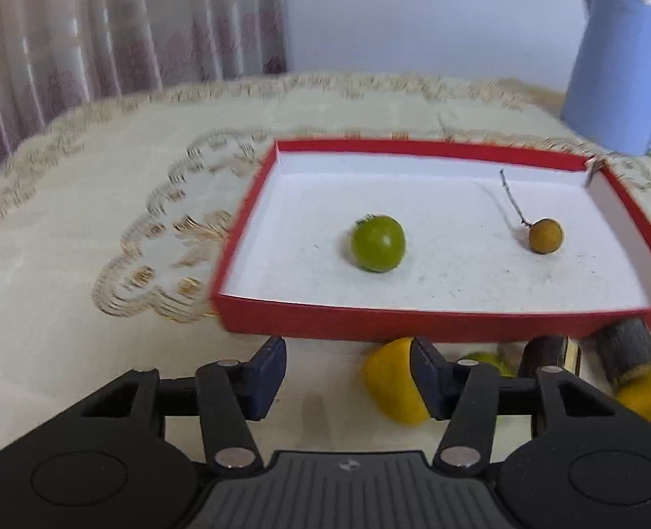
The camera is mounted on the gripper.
**If you measured from the camera, would the small brown fruit located at (546, 235) or the spot at pixel (269, 53) be closer?**
the small brown fruit located at (546, 235)

**How far from the camera would you say the spot at pixel (464, 424) is, in cm?**
6.9 cm

**Estimate how far from the lens the worktop located at (70, 270) is. (in cm)**
26.8 cm

**Next: the spot at pixel (207, 51) or the spot at pixel (321, 389), which is closer to the camera?**
the spot at pixel (321, 389)

**What's the camera depth reading for the green fruit located at (378, 242), in cm?**
23.3 cm

**How far does the red tray located at (434, 321) lie from the point of view of this shot, in cm?**
19.0 cm

**Say whether the spot at pixel (133, 204) is located less than 80 cm from the camera that shot this.**
yes

